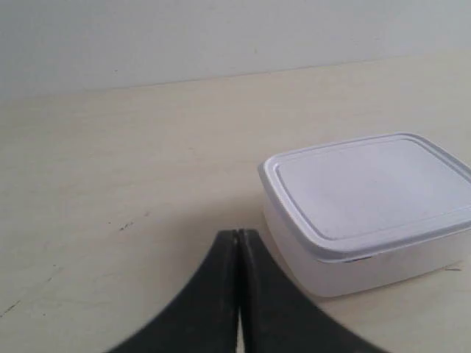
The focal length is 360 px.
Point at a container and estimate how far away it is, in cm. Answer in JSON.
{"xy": [368, 207], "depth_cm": 30.1}
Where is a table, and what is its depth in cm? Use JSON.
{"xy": [126, 224], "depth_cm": 37.4}
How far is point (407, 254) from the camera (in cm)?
28.8
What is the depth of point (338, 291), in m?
0.298
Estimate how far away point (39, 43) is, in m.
0.579
